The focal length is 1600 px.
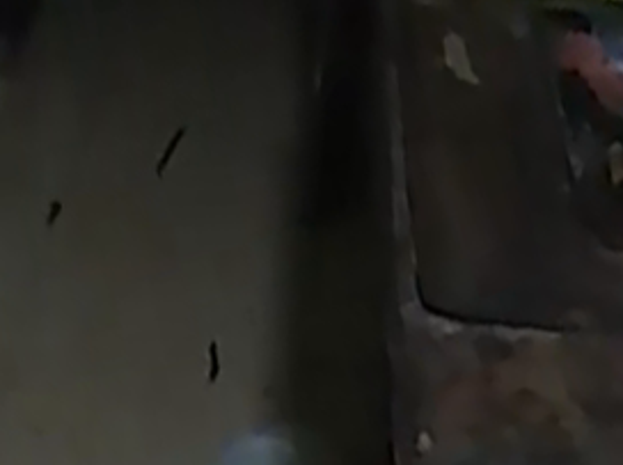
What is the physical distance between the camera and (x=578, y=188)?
1.181 m

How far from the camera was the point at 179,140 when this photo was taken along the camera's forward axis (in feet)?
9.432

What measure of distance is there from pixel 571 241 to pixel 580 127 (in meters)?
0.122

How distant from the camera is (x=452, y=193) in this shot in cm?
124.0

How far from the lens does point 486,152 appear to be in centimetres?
128.5

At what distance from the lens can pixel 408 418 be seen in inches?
36.20

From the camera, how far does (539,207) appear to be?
1223mm

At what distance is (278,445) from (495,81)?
0.654 m

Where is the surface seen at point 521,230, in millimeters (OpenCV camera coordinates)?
(160, -2, 1218)

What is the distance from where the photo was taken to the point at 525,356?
39.73 inches

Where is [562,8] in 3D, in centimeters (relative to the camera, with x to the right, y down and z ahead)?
(23.3, -20.9, 148.3)

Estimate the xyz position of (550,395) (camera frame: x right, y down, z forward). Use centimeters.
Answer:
(14.4, 9.8, 96.0)

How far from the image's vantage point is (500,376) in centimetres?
99.2

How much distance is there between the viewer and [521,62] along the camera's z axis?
1.357 meters
